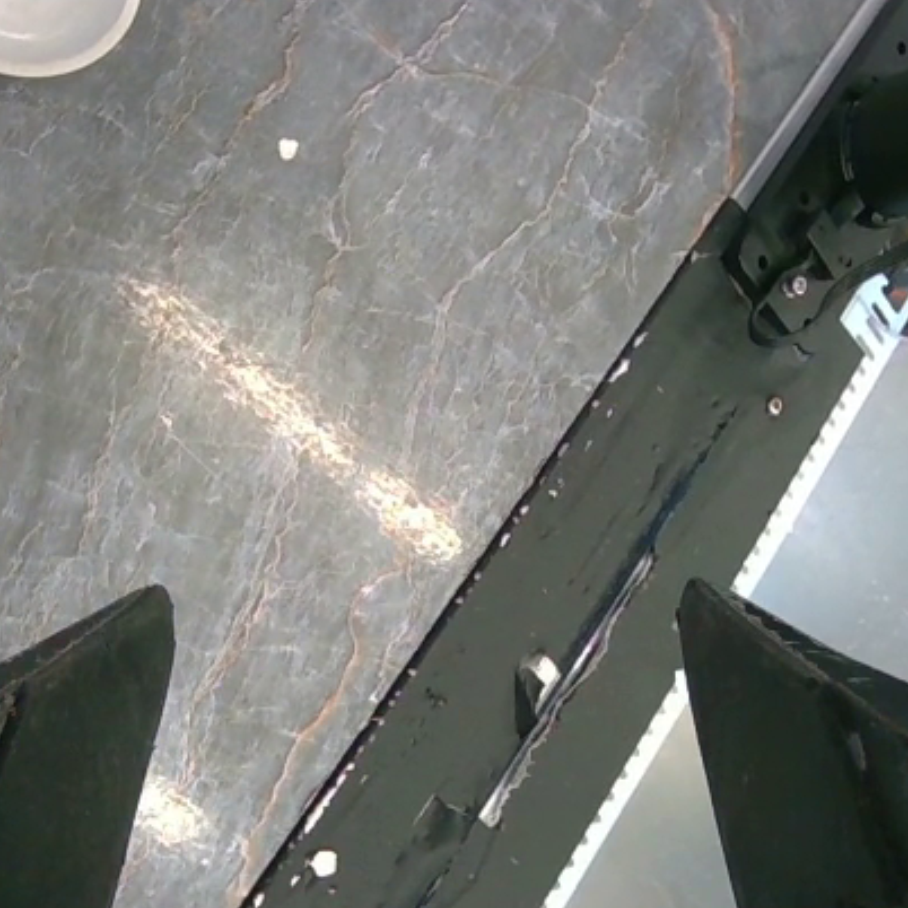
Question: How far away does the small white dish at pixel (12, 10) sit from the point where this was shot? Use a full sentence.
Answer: In this image, the depth of the small white dish is roughly 23.9 centimetres.

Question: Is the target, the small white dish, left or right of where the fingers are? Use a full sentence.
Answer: Relative to my fingers, the small white dish is on my left.

